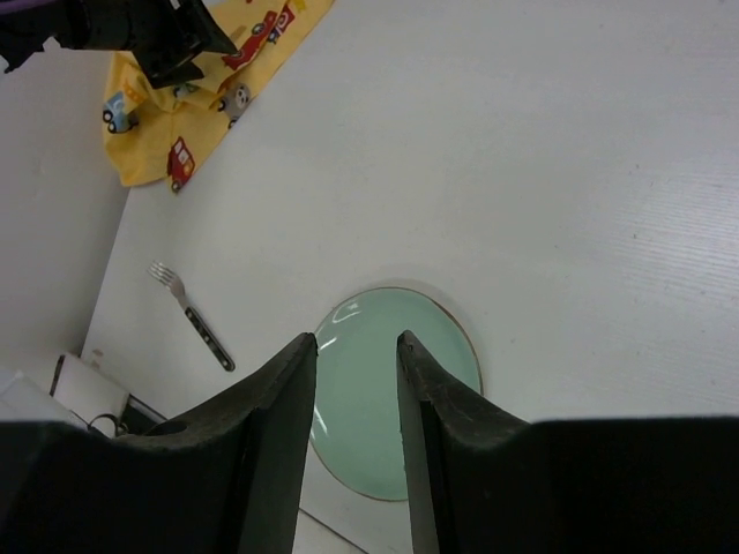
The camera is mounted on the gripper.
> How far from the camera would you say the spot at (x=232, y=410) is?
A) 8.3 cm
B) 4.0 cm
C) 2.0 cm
A
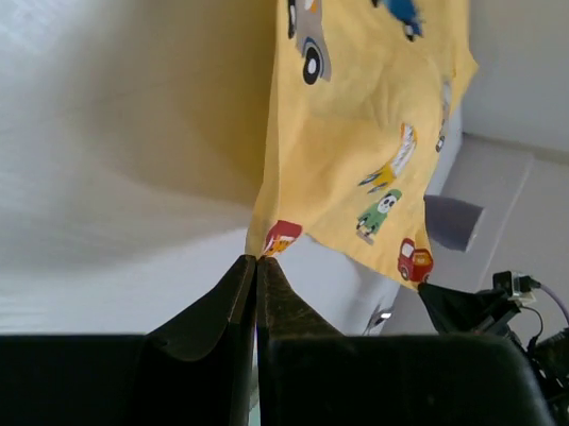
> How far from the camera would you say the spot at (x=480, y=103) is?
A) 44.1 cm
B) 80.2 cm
B
